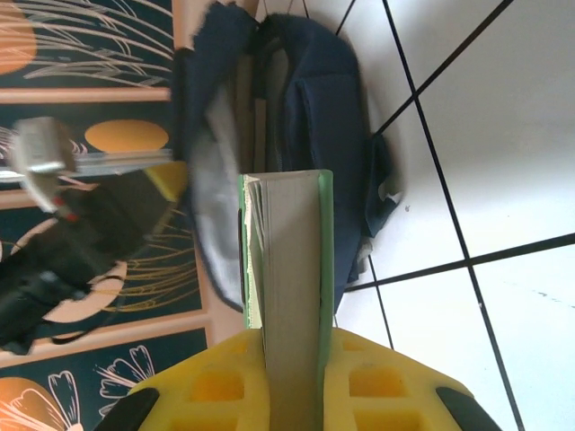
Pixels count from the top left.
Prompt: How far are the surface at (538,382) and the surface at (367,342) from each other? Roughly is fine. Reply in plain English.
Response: A string stretched from the surface at (538,382) to the surface at (367,342) would measure 13 cm.

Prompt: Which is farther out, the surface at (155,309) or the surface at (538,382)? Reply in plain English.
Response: Measured from the camera, the farther of the surface at (155,309) and the surface at (538,382) is the surface at (155,309).

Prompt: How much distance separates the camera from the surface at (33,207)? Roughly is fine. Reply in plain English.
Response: From where the picture was taken, the surface at (33,207) is about 83 cm away.

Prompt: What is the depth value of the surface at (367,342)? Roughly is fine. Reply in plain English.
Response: The depth at the surface at (367,342) is 8 cm.

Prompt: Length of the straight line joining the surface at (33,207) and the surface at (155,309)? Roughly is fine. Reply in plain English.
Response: distance from the surface at (33,207) to the surface at (155,309) is roughly 38 cm

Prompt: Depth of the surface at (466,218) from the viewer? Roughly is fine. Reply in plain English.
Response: The surface at (466,218) has a depth from the camera of 18 cm.

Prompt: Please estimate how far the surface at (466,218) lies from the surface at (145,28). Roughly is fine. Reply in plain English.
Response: The 3D distance between the surface at (466,218) and the surface at (145,28) comes to 55 cm.

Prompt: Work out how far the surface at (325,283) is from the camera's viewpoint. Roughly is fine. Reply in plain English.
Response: The z-distance from the camera to the surface at (325,283) is 8 cm.

